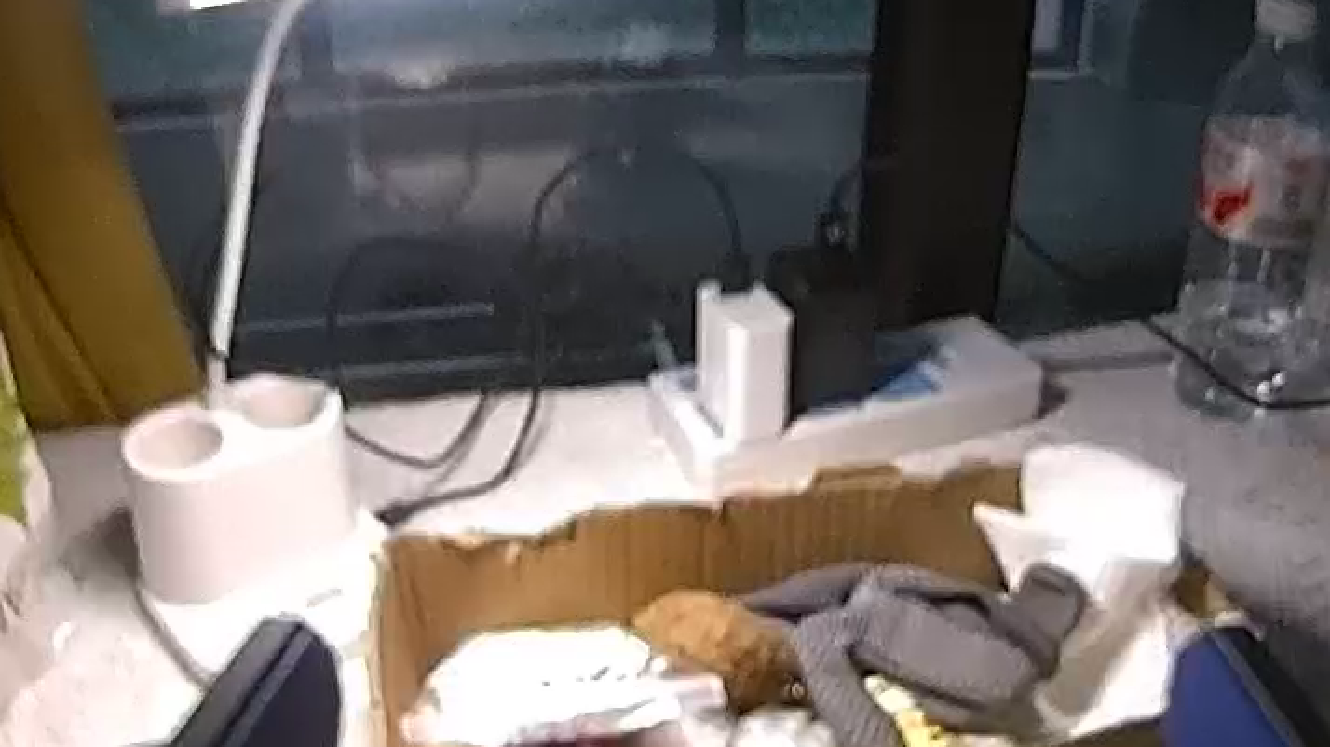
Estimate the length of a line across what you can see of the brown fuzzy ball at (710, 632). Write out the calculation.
Actual size ~ 5.0 cm
Edges: (660, 596), (788, 689)
Size in the image = sqrt((788 - 660)**2 + (689 - 596)**2) = 158 px
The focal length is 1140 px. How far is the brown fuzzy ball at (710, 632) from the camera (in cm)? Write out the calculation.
Depth = focal length * actual size / size in the image = 1140 * 5.0 / 158 = 36.1 cm
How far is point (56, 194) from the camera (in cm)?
42.8
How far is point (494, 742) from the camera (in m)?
0.294
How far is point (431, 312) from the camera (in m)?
0.611
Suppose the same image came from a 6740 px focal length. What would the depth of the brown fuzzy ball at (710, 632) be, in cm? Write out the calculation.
Depth = focal length * actual size / size in the image = 6740 * 5.0 / 158 = 213.3 cm
